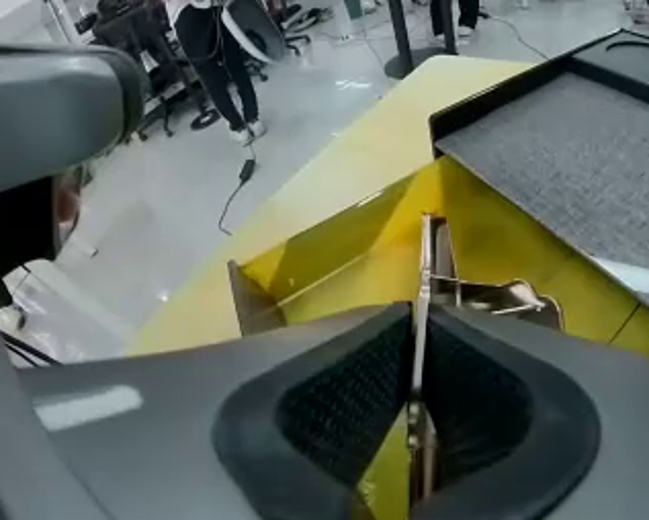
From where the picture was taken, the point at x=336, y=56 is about 14 feet away.
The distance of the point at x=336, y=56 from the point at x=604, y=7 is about 16 feet.
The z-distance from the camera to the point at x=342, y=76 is 12 feet.
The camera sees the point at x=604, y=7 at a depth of 8 feet.
